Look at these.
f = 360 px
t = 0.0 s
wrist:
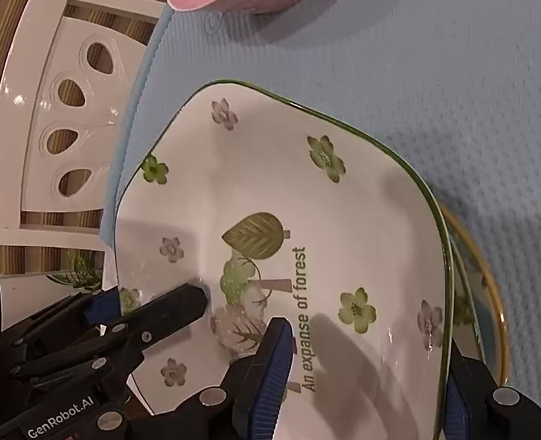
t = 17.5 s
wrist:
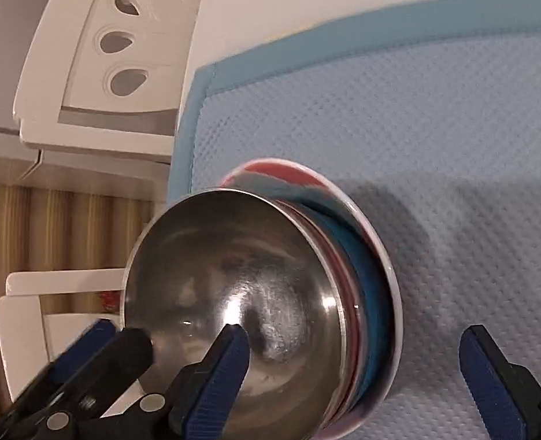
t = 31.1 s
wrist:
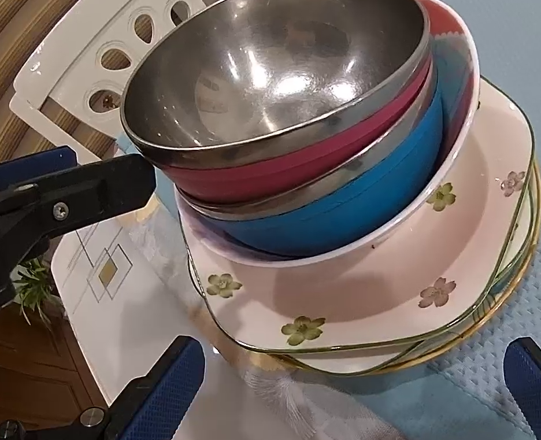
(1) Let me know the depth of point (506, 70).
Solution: 20.5 centimetres
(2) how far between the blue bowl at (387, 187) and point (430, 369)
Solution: 10.9 centimetres
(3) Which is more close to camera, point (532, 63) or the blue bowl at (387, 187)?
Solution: The blue bowl at (387, 187)
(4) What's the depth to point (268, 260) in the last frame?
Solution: 12.7 centimetres
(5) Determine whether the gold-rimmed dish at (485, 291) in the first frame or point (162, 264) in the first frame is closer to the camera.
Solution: The gold-rimmed dish at (485, 291) in the first frame
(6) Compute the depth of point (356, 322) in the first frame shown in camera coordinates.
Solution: 11.1 centimetres
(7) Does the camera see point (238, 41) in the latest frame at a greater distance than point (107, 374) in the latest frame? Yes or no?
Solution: No
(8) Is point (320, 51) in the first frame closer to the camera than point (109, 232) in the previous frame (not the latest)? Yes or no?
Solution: Yes
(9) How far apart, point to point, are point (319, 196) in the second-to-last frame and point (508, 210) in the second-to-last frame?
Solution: 10.2 centimetres
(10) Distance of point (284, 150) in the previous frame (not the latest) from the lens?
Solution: 25.4 centimetres
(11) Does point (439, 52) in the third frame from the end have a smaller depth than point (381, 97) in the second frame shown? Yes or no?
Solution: Yes
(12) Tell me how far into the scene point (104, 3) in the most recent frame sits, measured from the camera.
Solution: 41.5 centimetres
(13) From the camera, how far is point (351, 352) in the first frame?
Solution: 11.3 centimetres
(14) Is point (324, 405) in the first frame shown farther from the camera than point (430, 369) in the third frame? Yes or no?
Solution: No
